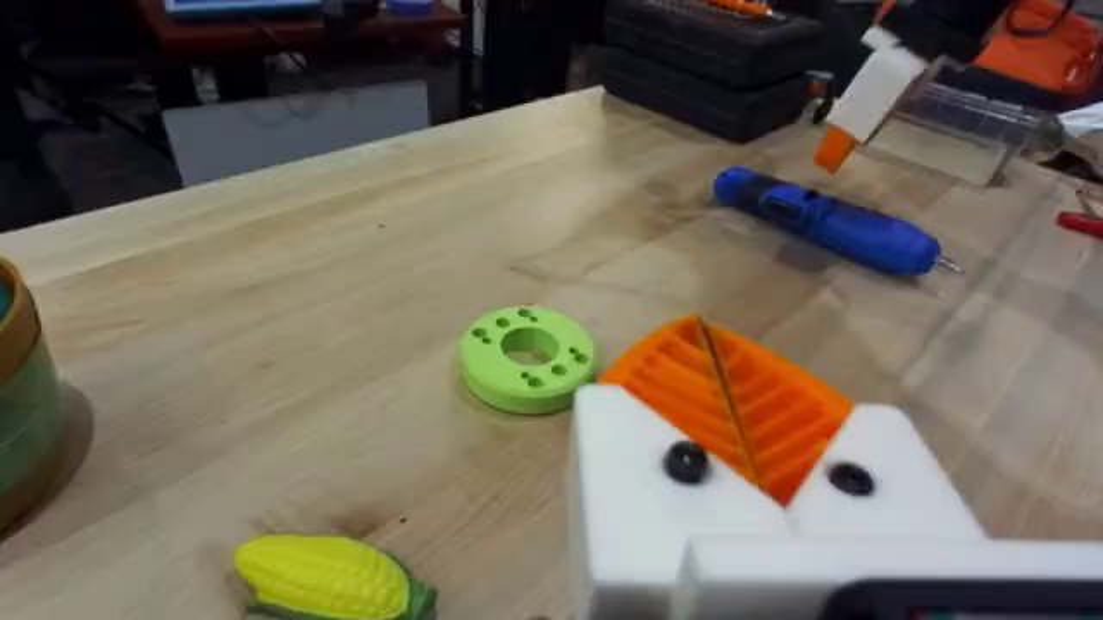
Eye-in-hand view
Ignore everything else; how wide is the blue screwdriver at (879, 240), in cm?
Edge to edge, the blue screwdriver at (879, 240) spans 4.3 cm.
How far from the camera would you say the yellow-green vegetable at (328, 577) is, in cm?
The yellow-green vegetable at (328, 577) appears at a camera distance of 26.6 cm.
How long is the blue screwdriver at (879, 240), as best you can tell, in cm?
The longest visible dimension of the blue screwdriver at (879, 240) is 23.9 cm.
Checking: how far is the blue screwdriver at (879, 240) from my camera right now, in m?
Looking through the camera, the blue screwdriver at (879, 240) is about 0.540 m away.
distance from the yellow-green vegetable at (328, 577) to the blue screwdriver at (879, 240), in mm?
distance from the yellow-green vegetable at (328, 577) to the blue screwdriver at (879, 240) is roughly 500 mm
